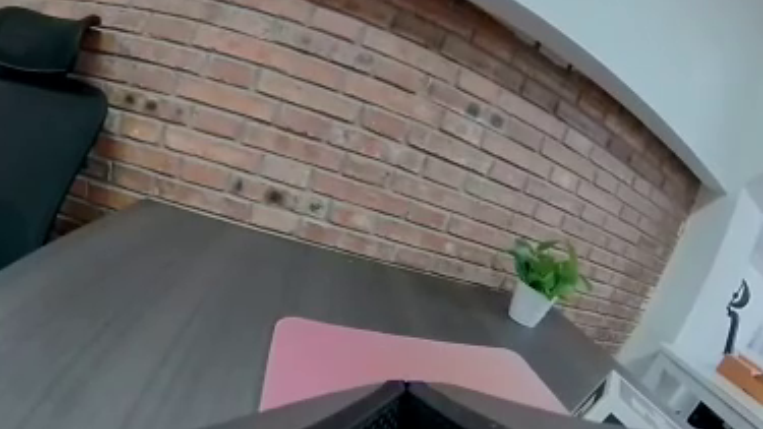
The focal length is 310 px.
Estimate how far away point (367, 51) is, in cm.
63.2
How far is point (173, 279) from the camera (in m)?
0.392
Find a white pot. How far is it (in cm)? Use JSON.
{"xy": [527, 310], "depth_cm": 71.1}
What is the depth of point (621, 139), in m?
0.855
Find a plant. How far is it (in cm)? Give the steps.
Location: (546, 269)
Edges: (537, 243), (561, 297)
Size in pixels = √((561 - 537)² + (297 - 243)²) = 59 px
True size ≈ 14.6 cm
Depth = focal length × true size / size in pixels = 310 × 14.6 / 59 = 76.7 cm
